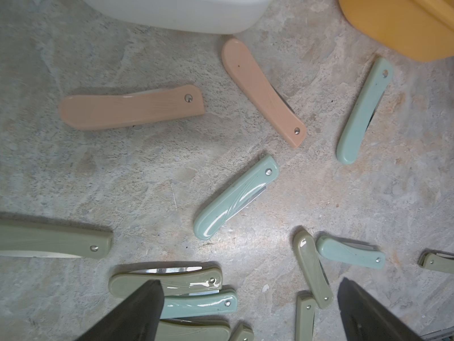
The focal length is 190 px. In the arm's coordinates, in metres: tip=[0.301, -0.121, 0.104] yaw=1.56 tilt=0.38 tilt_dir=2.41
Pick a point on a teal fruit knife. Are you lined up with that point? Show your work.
Teal fruit knife: at (248, 187)
Where the gripper would land: (228, 219)
Error right in the picture ≈ 0.019 m
Error up in the picture ≈ 0.027 m
Picture right, in the arm's axes = (cos(yaw), sin(yaw)) = (cos(1.56), sin(1.56)) = (0.011, 1.000)
Picture up, in the arm's axes = (-sin(yaw), cos(yaw)) = (-1.000, 0.011)
Move = error right × picture right + error up × picture up = 0.019 × (0.011, 1.000) + 0.027 × (-1.000, 0.011) = (-0.027, 0.019) m
New position = tip + move = (0.301, -0.121) + (-0.027, 0.019) = (0.274, -0.102) m
Length of the move = √((-0.027)² + 0.019²) = 0.033 m
Lined up (within 0.02 m)? 0.033 ≥ 0.02, so no
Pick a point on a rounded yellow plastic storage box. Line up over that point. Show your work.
Rounded yellow plastic storage box: at (432, 30)
Where the gripper would land: (228, 219)
Error right in the picture ≈ 0.146 m
Error up in the picture ≈ 0.141 m
Picture right, in the arm's axes = (cos(yaw), sin(yaw)) = (cos(1.56), sin(1.56)) = (0.011, 1.000)
Picture up, in the arm's axes = (-sin(yaw), cos(yaw)) = (-1.000, 0.011)
Move = error right × picture right + error up × picture up = 0.146 × (0.011, 1.000) + 0.141 × (-1.000, 0.011) = (-0.139, 0.148) m
New position = tip + move = (0.301, -0.121) + (-0.139, 0.148) = (0.162, 0.027) m
Length of the move = √((-0.139)² + 0.148²) = 0.203 m
Already lined up (within 0.02 m)? 0.203 ≥ 0.02, so no
